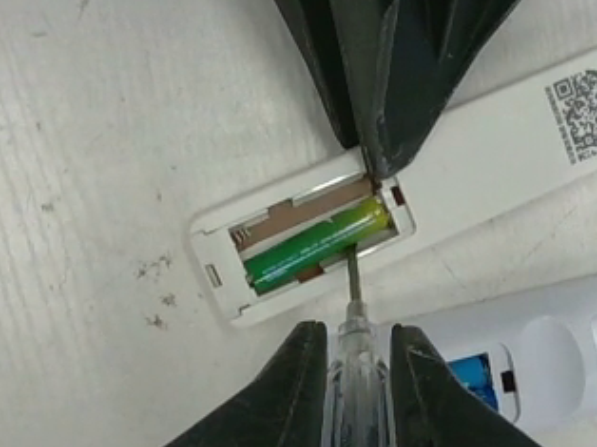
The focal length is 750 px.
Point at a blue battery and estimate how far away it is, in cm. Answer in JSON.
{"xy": [478, 373], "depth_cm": 22.8}
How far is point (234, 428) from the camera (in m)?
0.092
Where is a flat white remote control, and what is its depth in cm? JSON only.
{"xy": [500, 149], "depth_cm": 22.3}
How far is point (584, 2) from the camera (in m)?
0.247
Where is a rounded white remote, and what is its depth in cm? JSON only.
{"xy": [584, 349], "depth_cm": 23.2}
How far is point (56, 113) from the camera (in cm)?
21.8
